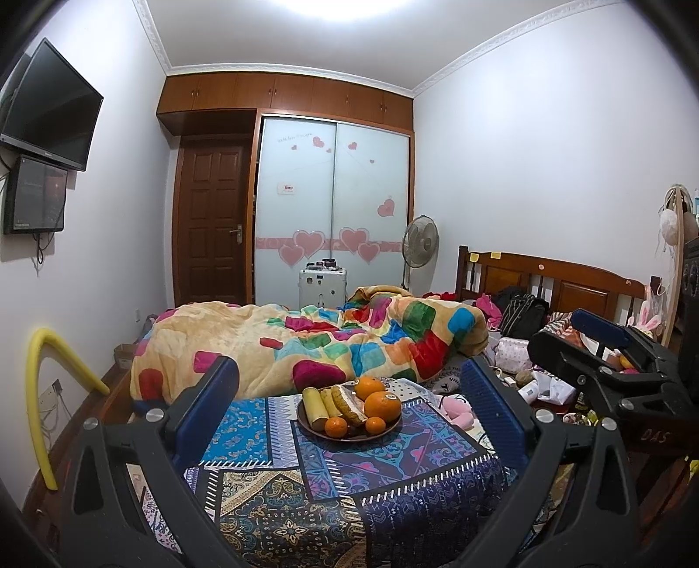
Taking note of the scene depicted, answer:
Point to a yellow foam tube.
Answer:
(32, 393)

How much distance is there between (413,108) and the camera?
2.378m

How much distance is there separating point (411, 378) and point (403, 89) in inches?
109.92

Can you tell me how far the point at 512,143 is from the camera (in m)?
1.325

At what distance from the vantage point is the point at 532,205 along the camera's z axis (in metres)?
1.263

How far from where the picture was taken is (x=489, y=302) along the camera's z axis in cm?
152.0

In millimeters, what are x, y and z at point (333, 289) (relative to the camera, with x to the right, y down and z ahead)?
(-133, 65, 2045)

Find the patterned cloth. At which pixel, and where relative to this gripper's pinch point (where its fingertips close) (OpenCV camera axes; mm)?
(350,490), offset (0, 249, 154)

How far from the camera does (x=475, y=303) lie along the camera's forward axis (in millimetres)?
1594

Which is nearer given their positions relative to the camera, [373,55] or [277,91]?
[373,55]

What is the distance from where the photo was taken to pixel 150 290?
6.703 feet

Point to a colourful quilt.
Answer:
[306, 345]

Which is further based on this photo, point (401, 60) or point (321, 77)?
point (321, 77)

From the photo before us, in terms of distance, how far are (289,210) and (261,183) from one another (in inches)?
13.66

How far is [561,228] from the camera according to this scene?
1.090 m

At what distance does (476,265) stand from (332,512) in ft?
5.926

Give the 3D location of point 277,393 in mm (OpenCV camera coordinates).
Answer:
(-199, 305, 665)

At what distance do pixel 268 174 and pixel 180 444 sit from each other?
237.6cm

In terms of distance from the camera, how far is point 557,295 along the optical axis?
1.128 meters

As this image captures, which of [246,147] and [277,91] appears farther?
[246,147]
